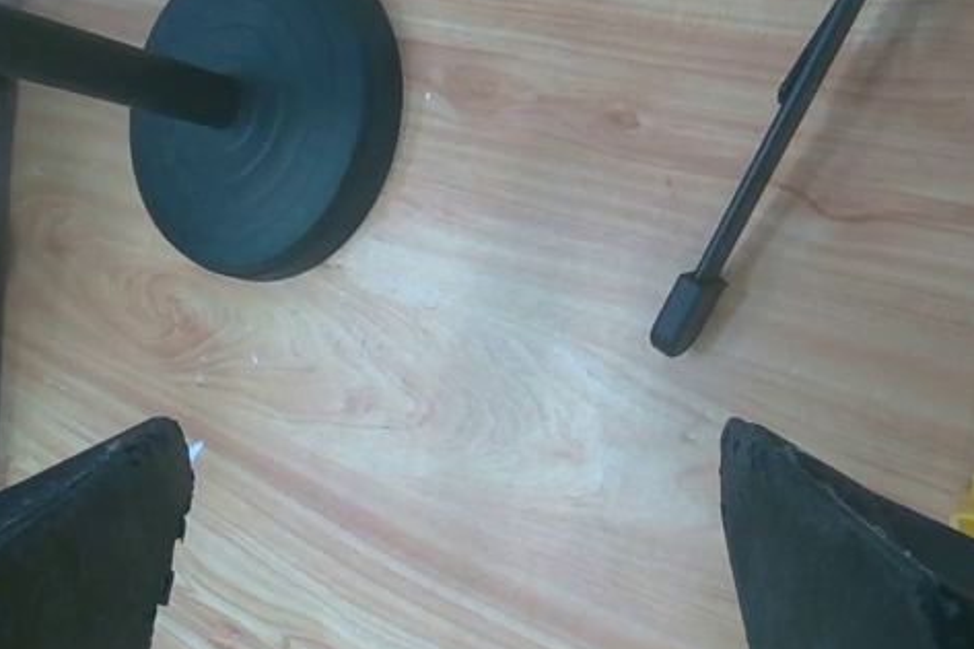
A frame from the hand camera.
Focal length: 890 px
Input: so is the tripod leg @ (769, 157) left of the tool tip or what
Output: no
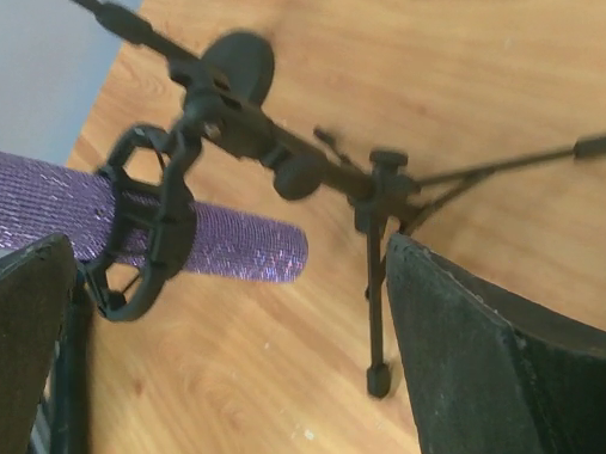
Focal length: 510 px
Input: so is the glittery purple microphone @ (55, 207) left of the tool tip or what
Output: yes
